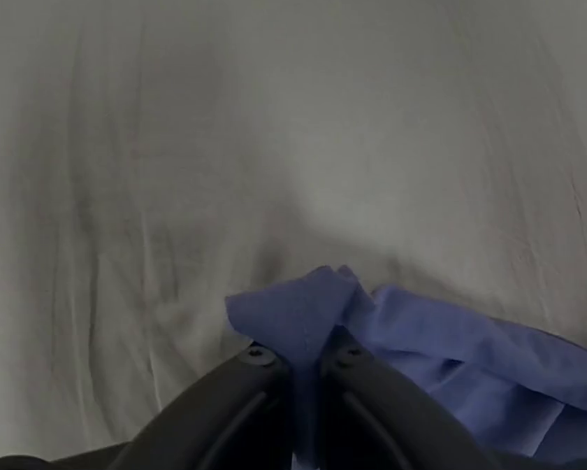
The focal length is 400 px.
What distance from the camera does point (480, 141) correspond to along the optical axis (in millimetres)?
220

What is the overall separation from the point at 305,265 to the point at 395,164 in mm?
74

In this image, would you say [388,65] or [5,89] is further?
[388,65]

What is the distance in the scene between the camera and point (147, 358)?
0.157 metres

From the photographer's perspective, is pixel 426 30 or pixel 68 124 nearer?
pixel 68 124

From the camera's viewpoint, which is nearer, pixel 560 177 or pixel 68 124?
pixel 68 124

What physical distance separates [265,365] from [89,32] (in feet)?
0.626

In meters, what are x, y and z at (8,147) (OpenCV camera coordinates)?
(-0.138, -0.035, 0.156)

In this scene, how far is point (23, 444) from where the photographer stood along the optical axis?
0.444ft

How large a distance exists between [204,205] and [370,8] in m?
0.167

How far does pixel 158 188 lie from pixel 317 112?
89mm

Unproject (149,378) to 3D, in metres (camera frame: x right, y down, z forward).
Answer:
(-0.059, 0.062, 0.156)

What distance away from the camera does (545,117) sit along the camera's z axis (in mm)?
241

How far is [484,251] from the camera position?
8.07 inches

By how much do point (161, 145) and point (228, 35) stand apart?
2.92 inches

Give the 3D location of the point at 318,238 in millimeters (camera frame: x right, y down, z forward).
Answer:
(11, 2, 184)

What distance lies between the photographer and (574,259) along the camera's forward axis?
22.1cm

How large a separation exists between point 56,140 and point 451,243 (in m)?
0.205

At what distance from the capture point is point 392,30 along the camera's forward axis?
22.2 centimetres

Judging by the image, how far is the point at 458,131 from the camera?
0.217 metres

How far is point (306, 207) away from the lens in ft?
0.609
